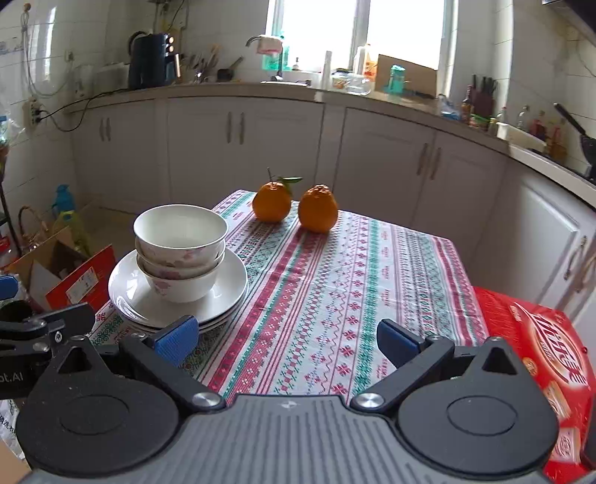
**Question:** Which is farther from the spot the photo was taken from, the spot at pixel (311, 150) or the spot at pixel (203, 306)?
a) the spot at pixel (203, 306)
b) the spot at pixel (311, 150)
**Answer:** b) the spot at pixel (311, 150)

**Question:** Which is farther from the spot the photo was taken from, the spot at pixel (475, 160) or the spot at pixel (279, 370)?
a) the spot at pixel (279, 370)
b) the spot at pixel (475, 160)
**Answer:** b) the spot at pixel (475, 160)

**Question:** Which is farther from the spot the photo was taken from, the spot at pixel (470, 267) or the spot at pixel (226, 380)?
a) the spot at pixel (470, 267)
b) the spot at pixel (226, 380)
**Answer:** a) the spot at pixel (470, 267)

